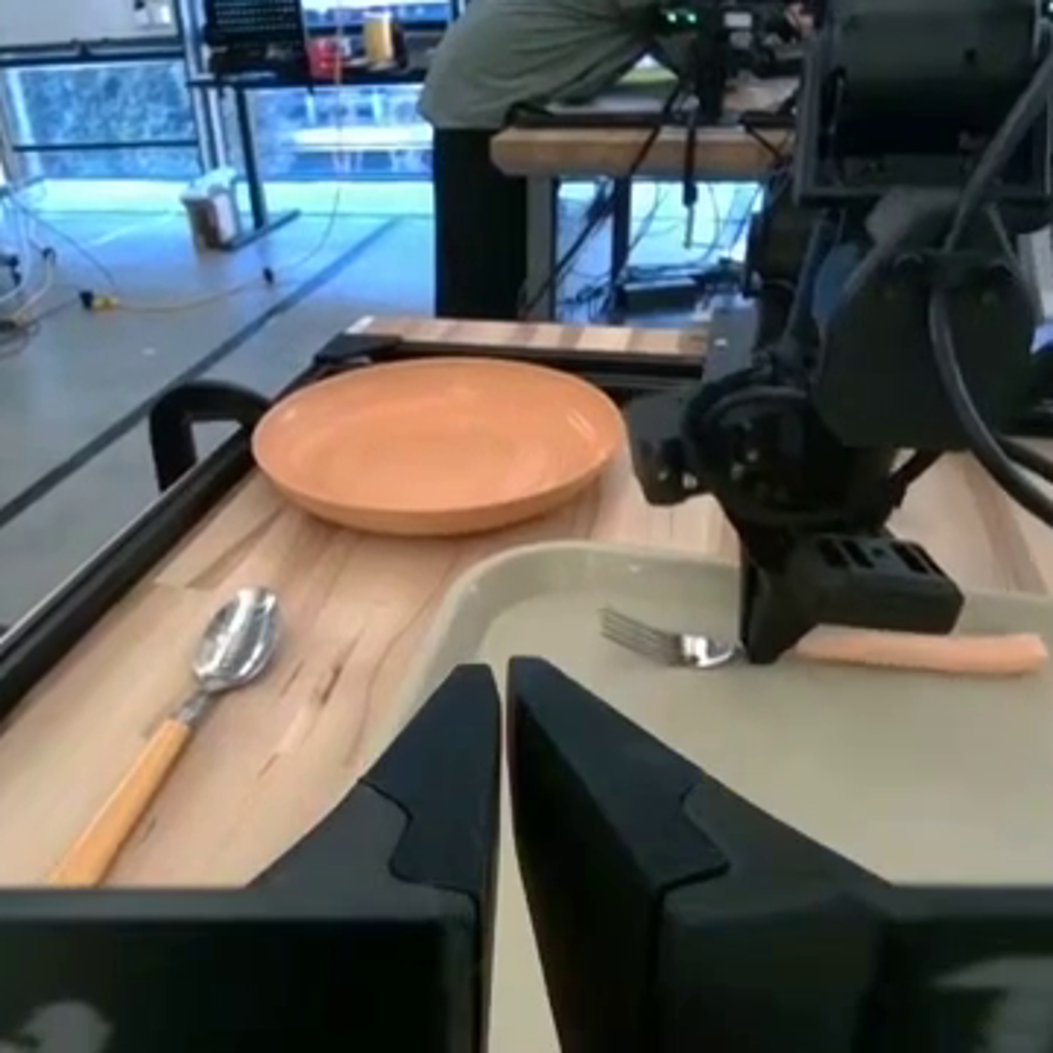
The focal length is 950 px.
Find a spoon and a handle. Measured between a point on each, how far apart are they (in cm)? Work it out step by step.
Spoon: at (244, 627), depth: about 48.8 cm
Handle: at (972, 656), depth: about 44.1 cm
Difference in the image plane: about 34.9 cm
Depth difference = 48.8 - 44.1 = 4.7 cm
Straight-line distance = sqrt(difference in the image plane^2 + depth difference^2) = sqrt(34.9^2 + 4.7^2) = 35.2 cm
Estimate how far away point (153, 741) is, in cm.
43.1
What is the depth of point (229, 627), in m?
0.489
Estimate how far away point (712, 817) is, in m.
0.068
